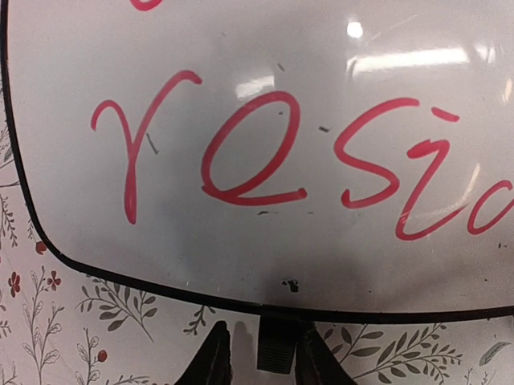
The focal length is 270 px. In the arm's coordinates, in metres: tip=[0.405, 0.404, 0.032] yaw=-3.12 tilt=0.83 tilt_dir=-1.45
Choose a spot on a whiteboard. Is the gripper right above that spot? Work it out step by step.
Whiteboard: pixel (299, 154)
Spot straight below the gripper: (262, 331)
Gap right in the picture: about 0.016 m
Gap up in the picture: about 0.048 m
Picture right, in the arm's axes = (cos(yaw), sin(yaw)) = (cos(-3.12), sin(-3.12)) = (-1.000, -0.022)
Picture up, in the arm's axes = (-sin(yaw), cos(yaw)) = (0.022, -1.000)
Move = gap right * picture right + gap up * picture up = 0.016 * (-1.000, -0.022) + 0.048 * (0.022, -1.000) = (-0.015, -0.048) m
Goal = tip + move = (0.405, 0.404) + (-0.015, -0.048) = (0.390, 0.356) m
Distance to move = sqrt((-0.015)^2 + (-0.048)^2) = 0.050 m
Lined up (within 0.02 m)? 0.050 >= 0.02, so no
